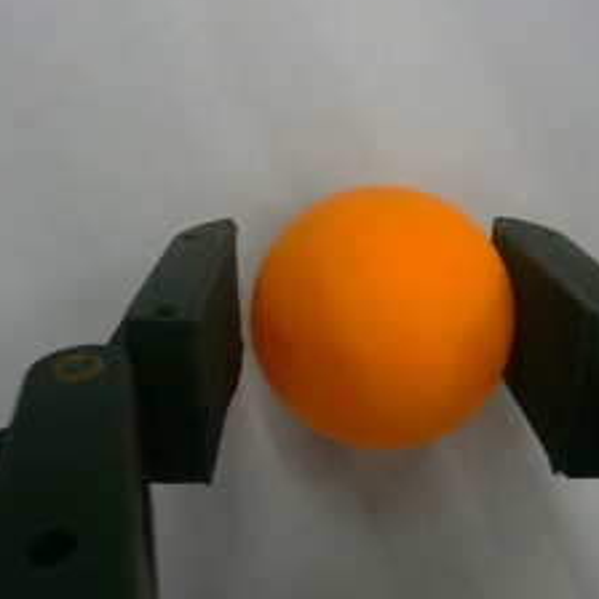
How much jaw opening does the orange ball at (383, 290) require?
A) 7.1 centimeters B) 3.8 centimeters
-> B)
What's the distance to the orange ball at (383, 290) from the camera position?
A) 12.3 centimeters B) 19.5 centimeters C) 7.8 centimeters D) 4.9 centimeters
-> C)
